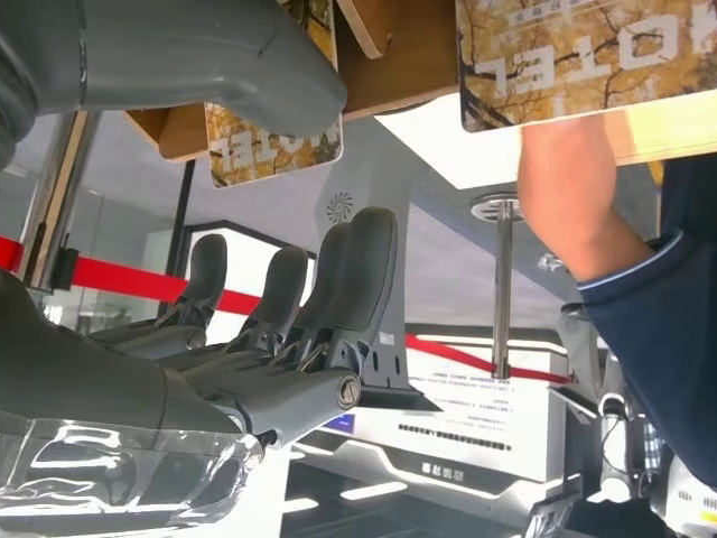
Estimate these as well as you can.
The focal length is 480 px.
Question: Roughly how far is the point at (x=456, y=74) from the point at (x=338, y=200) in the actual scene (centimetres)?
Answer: It comes to 108 centimeters.

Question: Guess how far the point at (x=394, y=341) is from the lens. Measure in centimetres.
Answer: Approximately 112 centimeters.

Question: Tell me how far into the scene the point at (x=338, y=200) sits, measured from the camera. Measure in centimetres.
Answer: About 118 centimeters from the camera.

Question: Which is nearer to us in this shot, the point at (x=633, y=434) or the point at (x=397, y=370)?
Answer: The point at (x=397, y=370) sits closer.

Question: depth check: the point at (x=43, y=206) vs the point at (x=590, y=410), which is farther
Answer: The point at (x=590, y=410) is the farther one.

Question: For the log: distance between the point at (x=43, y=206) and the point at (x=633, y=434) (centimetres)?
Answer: Roughly 158 centimeters in a straight line.

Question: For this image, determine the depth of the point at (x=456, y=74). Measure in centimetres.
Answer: 11 centimeters or so.

